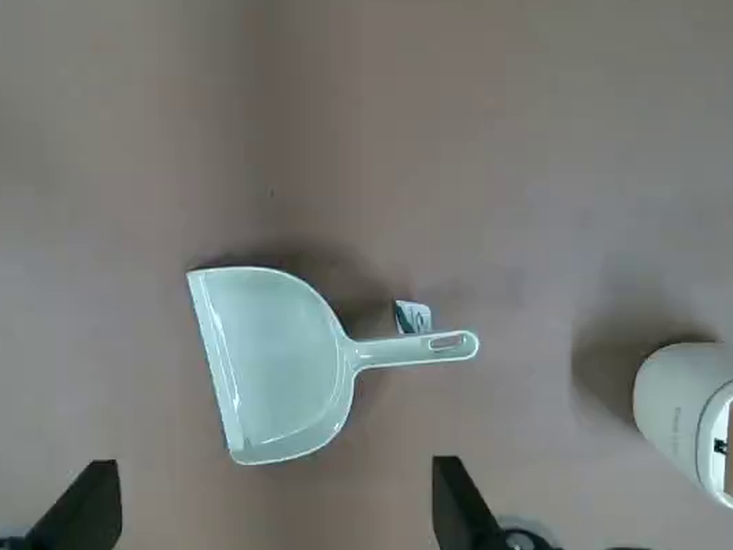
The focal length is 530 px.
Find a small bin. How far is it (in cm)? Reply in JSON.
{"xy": [692, 419], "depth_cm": 48.6}
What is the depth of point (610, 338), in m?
0.59
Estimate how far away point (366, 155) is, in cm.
57.3
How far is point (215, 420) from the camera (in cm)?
63.0
